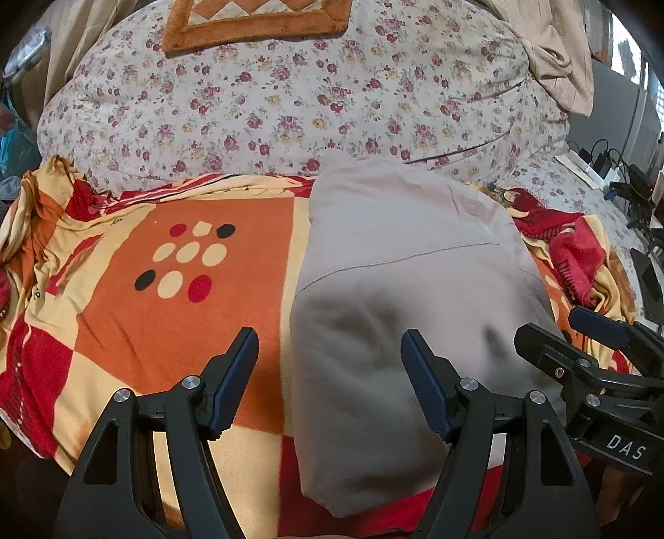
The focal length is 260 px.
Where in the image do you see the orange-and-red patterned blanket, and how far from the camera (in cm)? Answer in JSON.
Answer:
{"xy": [174, 315], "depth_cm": 21.0}

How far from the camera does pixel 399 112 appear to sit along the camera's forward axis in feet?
1.352

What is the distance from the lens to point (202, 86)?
1.199 ft

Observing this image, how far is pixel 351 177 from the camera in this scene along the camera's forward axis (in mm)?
254

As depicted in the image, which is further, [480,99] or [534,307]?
[480,99]

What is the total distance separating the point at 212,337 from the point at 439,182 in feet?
0.866

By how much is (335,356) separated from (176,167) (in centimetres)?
47.7

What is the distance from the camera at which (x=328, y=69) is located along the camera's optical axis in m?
0.383

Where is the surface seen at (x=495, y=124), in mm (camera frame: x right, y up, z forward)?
(380, 337, 421)

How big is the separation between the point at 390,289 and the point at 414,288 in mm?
18

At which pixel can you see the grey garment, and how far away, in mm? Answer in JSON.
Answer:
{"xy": [415, 299], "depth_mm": 168}

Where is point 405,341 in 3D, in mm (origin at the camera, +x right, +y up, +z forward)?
(34, -31, 108)

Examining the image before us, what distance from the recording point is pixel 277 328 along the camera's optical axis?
8.30 inches

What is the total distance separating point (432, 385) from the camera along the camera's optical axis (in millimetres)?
77

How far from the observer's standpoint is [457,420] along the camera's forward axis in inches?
2.41

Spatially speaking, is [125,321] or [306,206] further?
[306,206]

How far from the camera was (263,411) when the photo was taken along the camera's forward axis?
16.4 centimetres

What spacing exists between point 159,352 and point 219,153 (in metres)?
0.372

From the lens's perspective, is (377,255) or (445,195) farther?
(445,195)

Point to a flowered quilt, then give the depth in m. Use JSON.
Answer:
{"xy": [270, 108], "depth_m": 0.394}
